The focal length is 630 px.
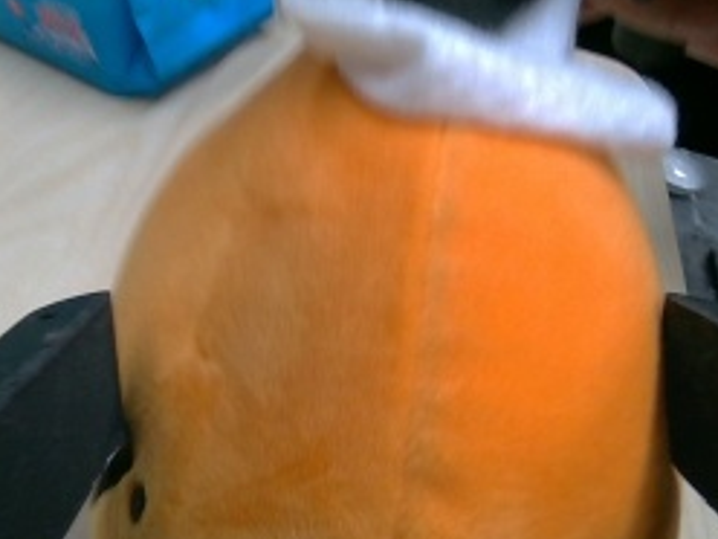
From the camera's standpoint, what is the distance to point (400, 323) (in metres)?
0.09

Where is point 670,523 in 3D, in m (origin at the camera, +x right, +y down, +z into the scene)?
(0.044, 0.036, 0.089)

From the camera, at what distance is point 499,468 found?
8.0 centimetres

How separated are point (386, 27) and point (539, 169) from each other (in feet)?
0.10

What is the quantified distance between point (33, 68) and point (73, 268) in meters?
0.12

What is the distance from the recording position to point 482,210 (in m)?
0.09

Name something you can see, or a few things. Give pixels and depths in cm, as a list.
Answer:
- orange toy [395,369]: 8.5 cm

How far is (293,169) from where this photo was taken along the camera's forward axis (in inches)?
3.62

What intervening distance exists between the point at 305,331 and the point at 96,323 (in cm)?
2.8

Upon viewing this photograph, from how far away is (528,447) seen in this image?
79 millimetres

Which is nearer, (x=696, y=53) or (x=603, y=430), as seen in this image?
(x=603, y=430)

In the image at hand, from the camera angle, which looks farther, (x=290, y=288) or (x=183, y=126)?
(x=183, y=126)

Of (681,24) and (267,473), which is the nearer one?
(267,473)

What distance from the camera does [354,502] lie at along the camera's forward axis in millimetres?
72

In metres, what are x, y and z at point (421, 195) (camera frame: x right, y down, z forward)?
(0.008, -0.010, 0.087)

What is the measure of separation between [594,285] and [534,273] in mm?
11

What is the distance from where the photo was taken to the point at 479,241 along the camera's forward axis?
83 mm

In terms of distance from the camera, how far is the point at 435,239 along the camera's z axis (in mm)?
86
